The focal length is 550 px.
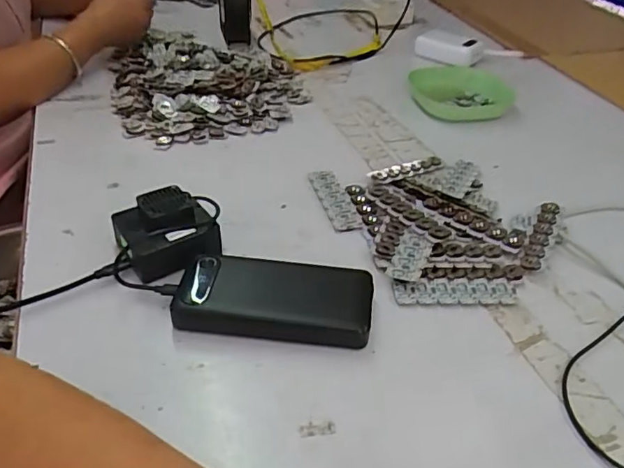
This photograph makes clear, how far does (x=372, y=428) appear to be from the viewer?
37.1 centimetres

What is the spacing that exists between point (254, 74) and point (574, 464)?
639 millimetres

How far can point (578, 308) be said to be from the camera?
18.88 inches

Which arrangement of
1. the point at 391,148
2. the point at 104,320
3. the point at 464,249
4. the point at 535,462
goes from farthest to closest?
the point at 391,148
the point at 464,249
the point at 104,320
the point at 535,462

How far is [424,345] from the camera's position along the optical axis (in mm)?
428

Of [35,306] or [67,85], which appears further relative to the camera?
[67,85]

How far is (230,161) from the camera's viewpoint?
0.64 m

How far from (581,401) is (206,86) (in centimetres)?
58.5

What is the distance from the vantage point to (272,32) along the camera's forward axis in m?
1.01

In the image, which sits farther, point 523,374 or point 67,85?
point 67,85

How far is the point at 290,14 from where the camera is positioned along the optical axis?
1153 mm

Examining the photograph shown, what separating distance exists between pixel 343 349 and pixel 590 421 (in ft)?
0.61

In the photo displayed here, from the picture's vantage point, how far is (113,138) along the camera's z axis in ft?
2.20

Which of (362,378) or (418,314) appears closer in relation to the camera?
(362,378)

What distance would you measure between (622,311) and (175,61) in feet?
2.19

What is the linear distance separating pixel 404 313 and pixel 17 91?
0.58 m

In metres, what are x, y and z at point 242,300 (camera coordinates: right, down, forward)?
(-0.055, 0.052, 0.435)

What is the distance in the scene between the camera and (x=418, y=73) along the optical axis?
837 mm

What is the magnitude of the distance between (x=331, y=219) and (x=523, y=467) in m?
0.29

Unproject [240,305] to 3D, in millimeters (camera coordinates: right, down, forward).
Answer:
(-56, 56, 431)

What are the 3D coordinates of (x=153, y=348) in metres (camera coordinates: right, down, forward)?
(-0.121, 0.087, 0.422)

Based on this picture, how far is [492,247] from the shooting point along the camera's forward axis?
0.52 m

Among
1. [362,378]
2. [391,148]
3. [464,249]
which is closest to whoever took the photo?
[362,378]
